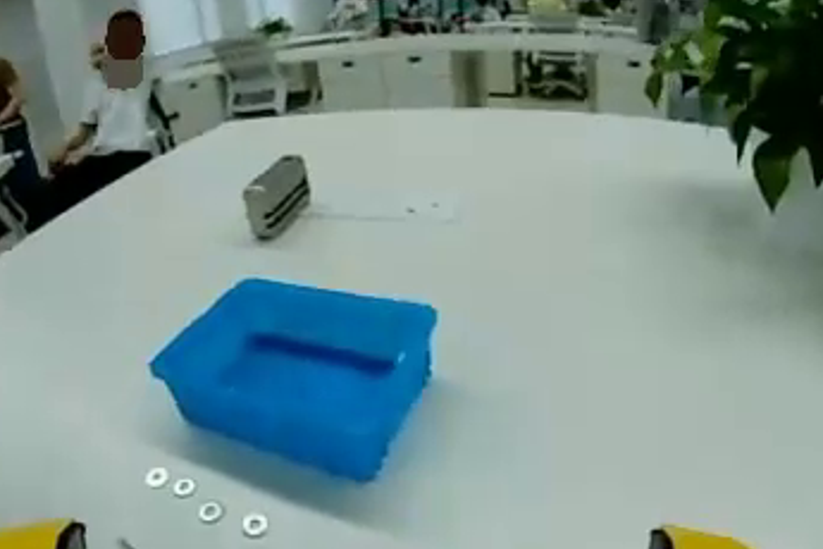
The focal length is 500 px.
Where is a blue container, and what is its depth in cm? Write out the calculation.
Position in the image: (311, 375)
Opposite edges: (263, 447), (316, 289)
Size in the image = √((316 − 263)² + (447 − 289)²) = 167 px
Actual size ≈ 12.5 cm
Depth = focal length × actual size ÷ size in the image = 500 × 12.5 ÷ 167 = 37.4 cm
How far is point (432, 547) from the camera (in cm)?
25.8
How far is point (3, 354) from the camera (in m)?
0.524
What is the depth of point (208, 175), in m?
1.070
